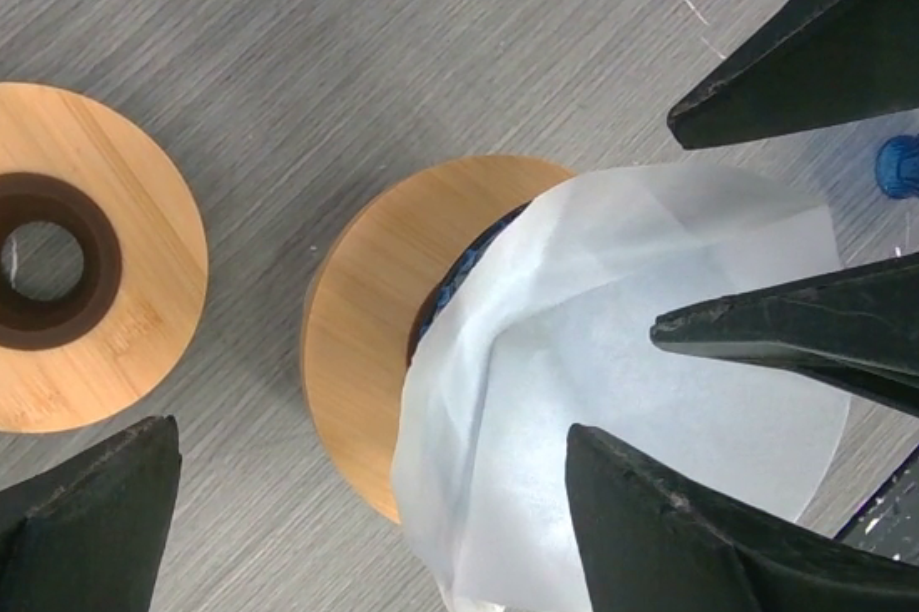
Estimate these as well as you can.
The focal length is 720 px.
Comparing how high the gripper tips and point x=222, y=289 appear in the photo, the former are lower.
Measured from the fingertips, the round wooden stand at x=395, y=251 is 7.4 centimetres away.
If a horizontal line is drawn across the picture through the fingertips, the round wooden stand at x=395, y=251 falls above it.
